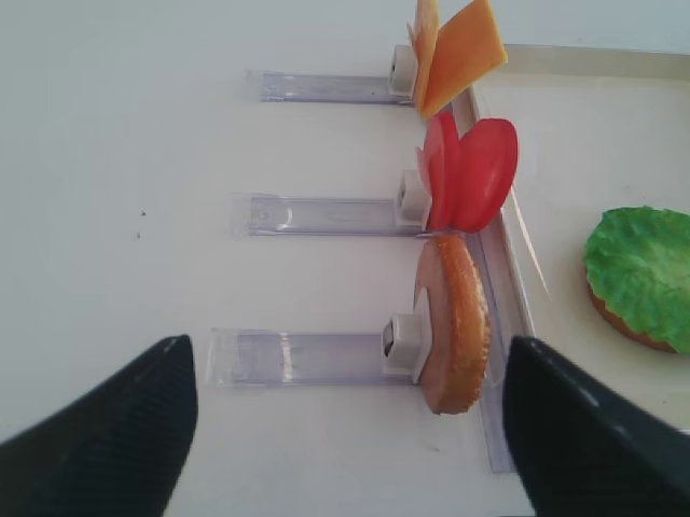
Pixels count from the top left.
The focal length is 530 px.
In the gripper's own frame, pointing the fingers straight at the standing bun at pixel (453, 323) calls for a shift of 0.050 metres to the right and 0.059 metres down.
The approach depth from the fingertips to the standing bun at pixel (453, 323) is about 0.114 metres.
